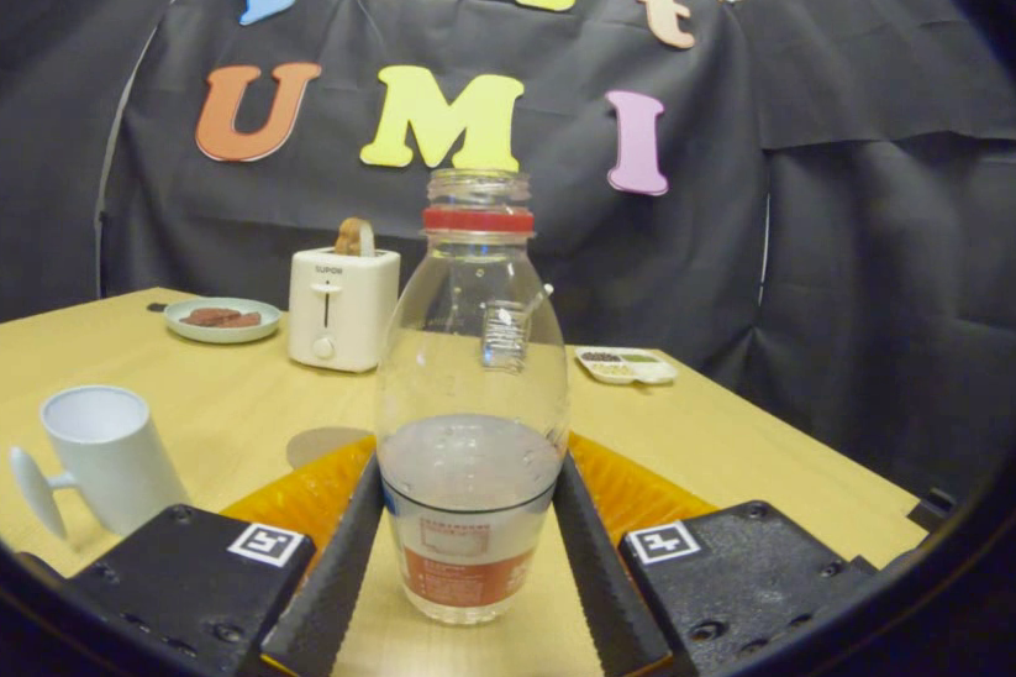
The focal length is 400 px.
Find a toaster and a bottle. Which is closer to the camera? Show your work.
Toaster: at (342, 283), depth ≈ 46.2 cm
Bottle: at (469, 425), depth ≈ 9.9 cm
Compare the depths: 9.9 < 46.2
Closer to the camera: bottle
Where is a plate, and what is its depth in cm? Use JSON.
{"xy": [216, 336], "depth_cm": 47.9}
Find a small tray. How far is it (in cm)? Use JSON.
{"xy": [617, 363], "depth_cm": 57.4}
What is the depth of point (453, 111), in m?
0.825
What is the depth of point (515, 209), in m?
0.104
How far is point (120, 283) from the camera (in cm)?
79.0
